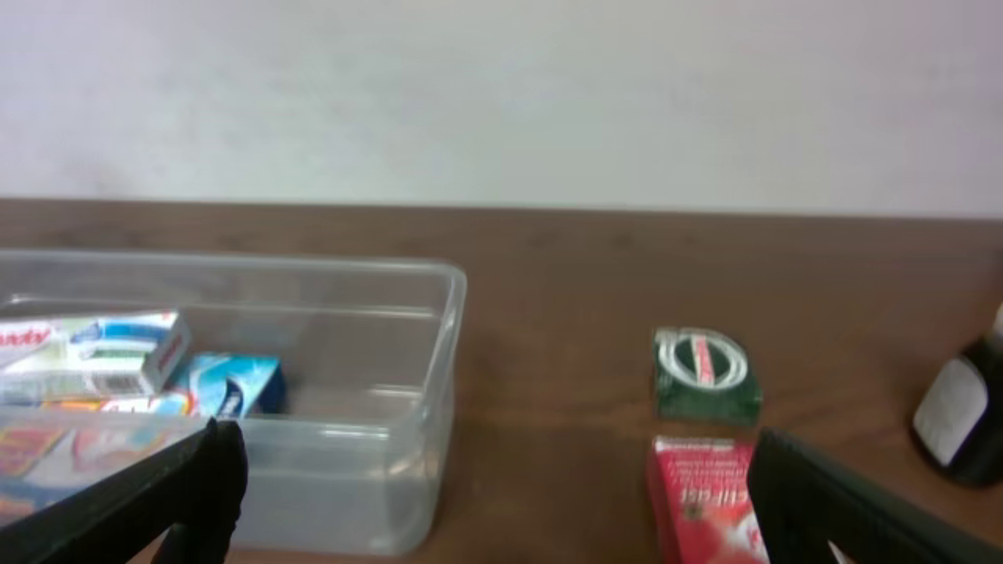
If the bottle seen at (959, 414) tows the green pack behind it, which way is the pair heading in the image, left or right? right
Suppose the green pack gets towed away from the bottle seen at (959, 414). Which side of the green pack is at the front, right or left? left
